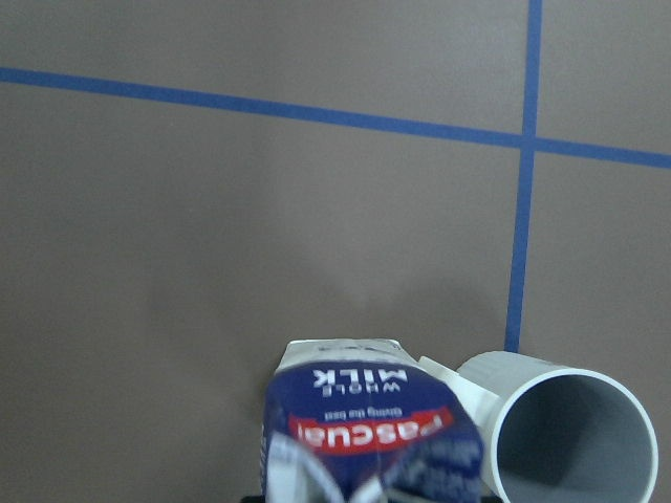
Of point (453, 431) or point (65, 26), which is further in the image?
point (65, 26)

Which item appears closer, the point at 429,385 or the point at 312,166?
the point at 429,385

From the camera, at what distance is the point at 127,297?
1.033 feet

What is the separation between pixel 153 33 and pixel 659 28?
14.28 inches

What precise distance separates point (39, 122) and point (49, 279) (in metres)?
0.104

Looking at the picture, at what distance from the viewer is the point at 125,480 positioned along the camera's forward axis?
0.306 metres

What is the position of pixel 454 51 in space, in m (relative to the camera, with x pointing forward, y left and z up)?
(0.343, -0.083, 0.143)

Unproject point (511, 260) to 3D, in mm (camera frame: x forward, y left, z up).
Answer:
(334, -120, -4)

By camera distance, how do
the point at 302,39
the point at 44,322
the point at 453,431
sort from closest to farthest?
the point at 453,431 → the point at 44,322 → the point at 302,39

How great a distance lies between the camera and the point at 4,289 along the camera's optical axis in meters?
0.310

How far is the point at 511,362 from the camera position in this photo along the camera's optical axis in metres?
0.282

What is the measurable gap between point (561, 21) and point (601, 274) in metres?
0.184

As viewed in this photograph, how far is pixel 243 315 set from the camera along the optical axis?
319mm

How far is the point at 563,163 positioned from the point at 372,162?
0.443 feet

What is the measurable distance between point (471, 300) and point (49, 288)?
0.904 ft

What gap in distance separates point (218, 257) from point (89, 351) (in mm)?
100

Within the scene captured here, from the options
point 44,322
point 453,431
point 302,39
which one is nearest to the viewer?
point 453,431

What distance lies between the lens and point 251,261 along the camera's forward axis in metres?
0.322

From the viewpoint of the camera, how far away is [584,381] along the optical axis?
24.9cm

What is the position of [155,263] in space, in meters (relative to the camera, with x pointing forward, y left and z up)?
(0.318, 0.117, -0.006)

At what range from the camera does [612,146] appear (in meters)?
0.345

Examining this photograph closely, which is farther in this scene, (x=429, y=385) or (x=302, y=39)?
(x=302, y=39)

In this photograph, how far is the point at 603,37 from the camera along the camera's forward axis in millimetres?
352
